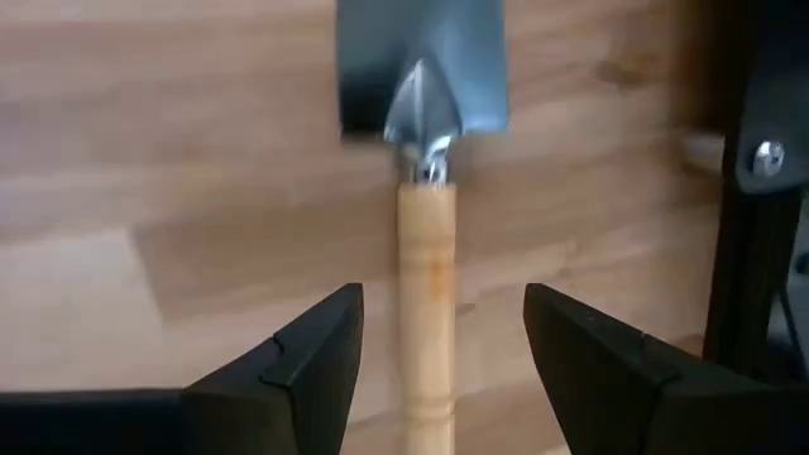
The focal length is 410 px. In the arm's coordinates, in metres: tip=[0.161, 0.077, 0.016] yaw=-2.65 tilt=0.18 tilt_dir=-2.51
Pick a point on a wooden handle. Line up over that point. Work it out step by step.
Wooden handle: pixel (425, 201)
Going straight down, the gripper lands at: (437, 271)
Offset right in the image ≈ -0.004 m
Offset up in the image ≈ 0.020 m
Image right, in the arm's axes = (cos(yaw), sin(yaw)) = (cos(-2.65), sin(-2.65)) = (-0.882, -0.472)
Image up, in the arm's axes = (-sin(yaw), cos(yaw)) = (0.472, -0.882)
Move = offset right · image right + offset up · image up = -0.004 · (-0.882, -0.472) + 0.020 · (0.472, -0.882) = (0.013, -0.016) m
Goal = tip + move = (0.161, 0.077) + (0.013, -0.016) = (0.174, 0.061) m
Length of the move = √(0.013² + (-0.016)²) = 0.021 m
Lined up to begin with (within 0.02 m)? 0.021 ≥ 0.02, so no
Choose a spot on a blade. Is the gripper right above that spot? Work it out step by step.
Blade: pixel (422, 124)
Going straight down, the gripper lands at: (437, 271)
Offset right in the image ≈ -0.003 m
Offset up in the image ≈ 0.043 m
Image right, in the arm's axes = (cos(yaw), sin(yaw)) = (cos(-2.65), sin(-2.65)) = (-0.882, -0.472)
Image up, in the arm's axes = (-sin(yaw), cos(yaw)) = (0.472, -0.882)
Move = offset right · image right + offset up · image up = -0.003 · (-0.882, -0.472) + 0.043 · (0.472, -0.882) = (0.023, -0.037) m
Goal = tip + move = (0.161, 0.077) + (0.023, -0.037) = (0.184, 0.040) m
Length of the move = √(0.023² + (-0.037)²) = 0.044 m
Lined up (within 0.02 m)? 0.044 ≥ 0.02, so no
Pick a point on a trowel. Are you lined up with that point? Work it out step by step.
Trowel: pixel (420, 46)
Going straight down, the gripper lands at: (437, 271)
Offset right in the image ≈ -0.004 m
Offset up in the image ≈ 0.064 m
Image right, in the arm's axes = (cos(yaw), sin(yaw)) = (cos(-2.65), sin(-2.65)) = (-0.882, -0.472)
Image up, in the arm's axes = (-sin(yaw), cos(yaw)) = (0.472, -0.882)
Move = offset right · image right + offset up · image up = -0.004 · (-0.882, -0.472) + 0.064 · (0.472, -0.882) = (0.034, -0.055) m
Goal = tip + move = (0.161, 0.077) + (0.034, -0.055) = (0.195, 0.022) m
Length of the move = √(0.034² + (-0.055)²) = 0.065 m
Lined up (within 0.02 m)? 0.065 ≥ 0.02, so no
